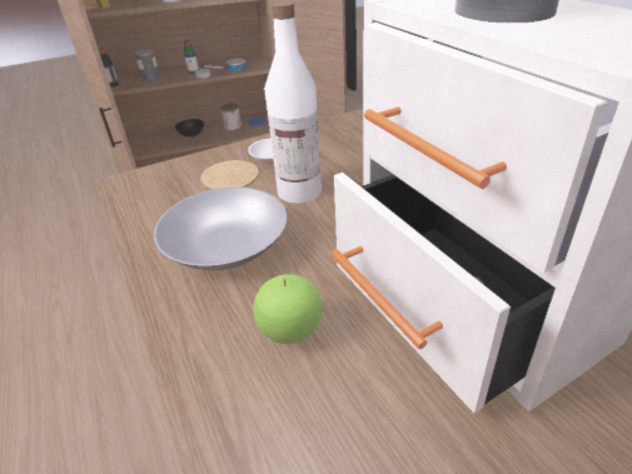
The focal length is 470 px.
Q: Find the distance between the bowl at [220, 228] and the camera. Use cm.
A: It's roughly 72.9 centimetres from the lens.
Q: what depth is the coaster at [229, 174] at
Use cm.
A: Approximately 85.7 centimetres.
Q: How far does the bottle at [292, 114] lie from the point of view of this shot, in cm?
A: That's 68.1 centimetres.
Q: What depth does the camera see pixel [352, 239] at, in cm?
A: Its depth is about 55.7 centimetres.
Q: In three-dimensional space, how far apart are the bowl at [220, 228] and the coaster at [229, 174], in cm?
A: Looks like 16.3 centimetres.
Q: How far is it from pixel [317, 201] over to the bottle at [292, 114], in cm?
A: I get 16.0 centimetres.
Q: How far is pixel [573, 348] from me, looking through this camera, in cm?
A: It's 43.5 centimetres away.
Q: From where this photo was taken, how far away is pixel [317, 201], in cm?
A: 77.8 centimetres from the camera.
